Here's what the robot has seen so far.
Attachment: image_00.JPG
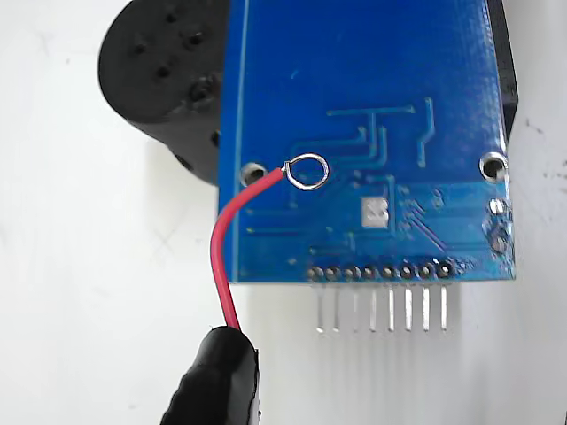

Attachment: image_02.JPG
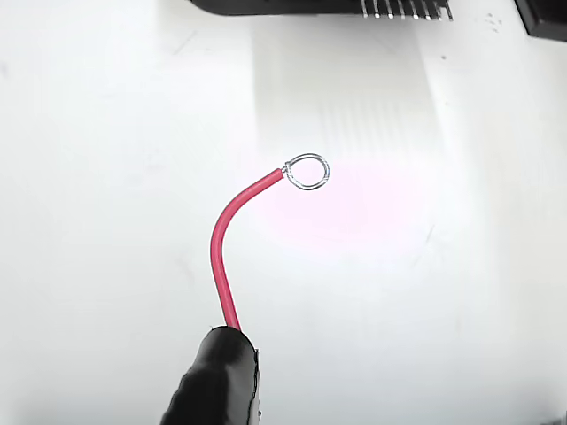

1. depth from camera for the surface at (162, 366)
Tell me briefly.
9.3 inches.
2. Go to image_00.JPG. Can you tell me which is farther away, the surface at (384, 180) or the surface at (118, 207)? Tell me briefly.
the surface at (118, 207)
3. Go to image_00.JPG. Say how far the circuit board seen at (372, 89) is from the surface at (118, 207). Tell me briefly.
roughly 5.8 inches
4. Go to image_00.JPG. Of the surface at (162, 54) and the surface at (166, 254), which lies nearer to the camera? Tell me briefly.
The nearer one is the surface at (162, 54).
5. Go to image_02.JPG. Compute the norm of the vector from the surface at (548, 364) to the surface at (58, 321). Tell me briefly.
My estimate is 8.5 inches.
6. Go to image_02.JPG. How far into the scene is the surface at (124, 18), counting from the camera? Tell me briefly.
It's roughly 12.3 inches from the lens.
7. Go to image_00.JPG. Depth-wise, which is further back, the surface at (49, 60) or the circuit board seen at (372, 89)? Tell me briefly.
Probably the surface at (49, 60).
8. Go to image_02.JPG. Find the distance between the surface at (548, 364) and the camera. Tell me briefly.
Maybe 9.6 inches.
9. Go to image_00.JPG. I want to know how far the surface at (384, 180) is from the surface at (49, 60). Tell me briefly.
9.2 inches or so.
